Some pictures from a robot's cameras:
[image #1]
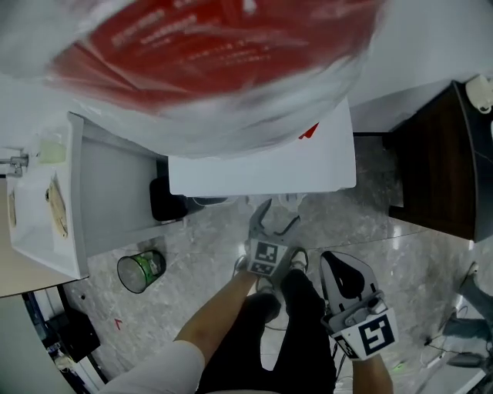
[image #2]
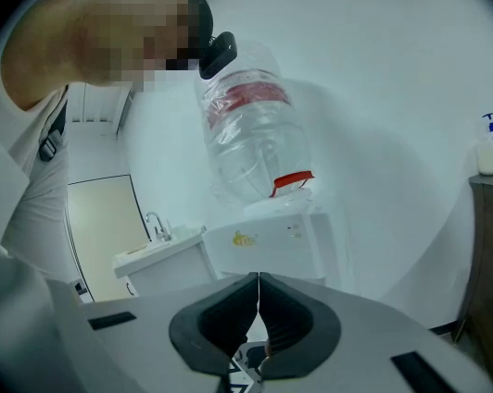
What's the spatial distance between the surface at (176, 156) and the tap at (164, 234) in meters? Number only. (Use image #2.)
0.615
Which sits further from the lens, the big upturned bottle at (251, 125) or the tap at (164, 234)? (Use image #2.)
tap
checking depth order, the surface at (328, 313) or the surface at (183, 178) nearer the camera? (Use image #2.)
surface at (328, 313)
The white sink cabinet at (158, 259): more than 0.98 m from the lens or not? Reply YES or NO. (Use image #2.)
NO
